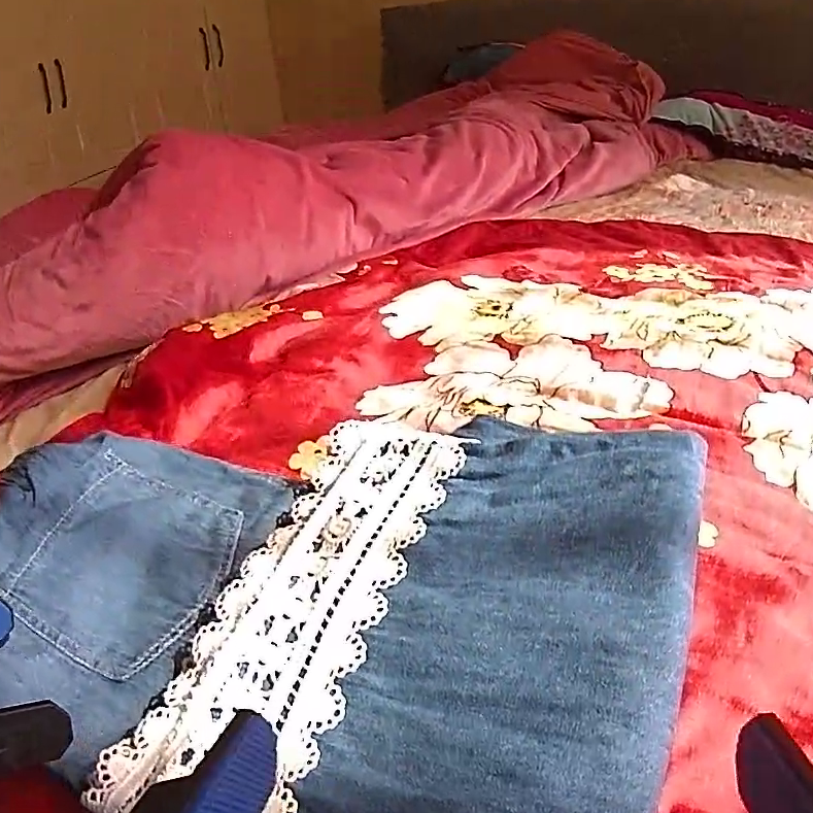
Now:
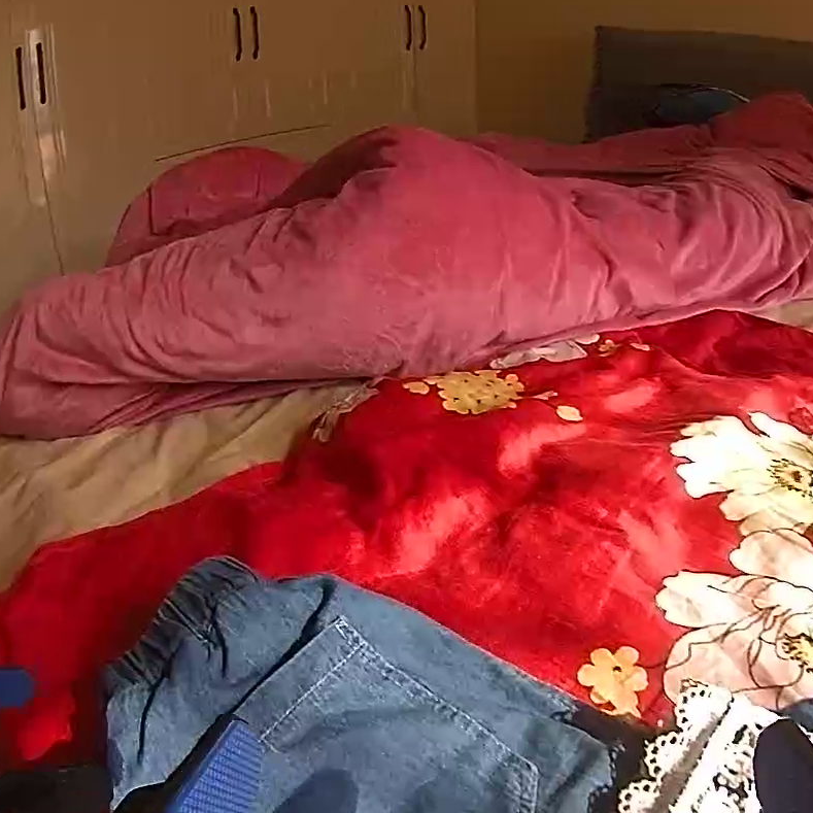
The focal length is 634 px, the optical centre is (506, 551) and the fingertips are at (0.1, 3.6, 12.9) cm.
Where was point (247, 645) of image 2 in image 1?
[48, 483]
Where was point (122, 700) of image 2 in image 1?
out of view
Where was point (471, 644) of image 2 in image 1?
[207, 457]
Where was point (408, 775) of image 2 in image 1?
[152, 536]
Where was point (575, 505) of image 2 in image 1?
[300, 365]
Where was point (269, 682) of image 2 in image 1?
[58, 496]
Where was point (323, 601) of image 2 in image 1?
[98, 446]
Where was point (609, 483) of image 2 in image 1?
[325, 343]
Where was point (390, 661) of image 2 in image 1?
[144, 473]
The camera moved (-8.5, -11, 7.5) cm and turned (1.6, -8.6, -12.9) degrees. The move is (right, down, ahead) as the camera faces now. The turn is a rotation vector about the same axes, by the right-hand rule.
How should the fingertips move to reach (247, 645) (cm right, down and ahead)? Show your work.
Match in image 1: (48, 483)
Lens distortion: too large to triangulate
Estimated depth ≈ 22.2 cm
Right of the camera ≈ -9.7 cm
Down from the camera ≈ 3.5 cm
Offset = (right, down, depth) - fingertips = (-9.7, 3.5, 22.2) - (0.1, 3.6, 12.9) = (-9.8, -0.1, 9.3) cm
Between the fingers? no
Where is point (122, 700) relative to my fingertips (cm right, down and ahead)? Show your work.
Match in image 1: out of view, so can't triangulate
Estimated depth ≈ 19.7 cm
Right of the camera ≈ -14.1 cm
Down from the camera ≈ 5.5 cm
Offset = (right, down, depth) - fingertips = (-14.1, 5.5, 19.7) - (0.1, 3.6, 12.9) = (-14.2, 1.9, 6.8) cm
Between the fingers? no
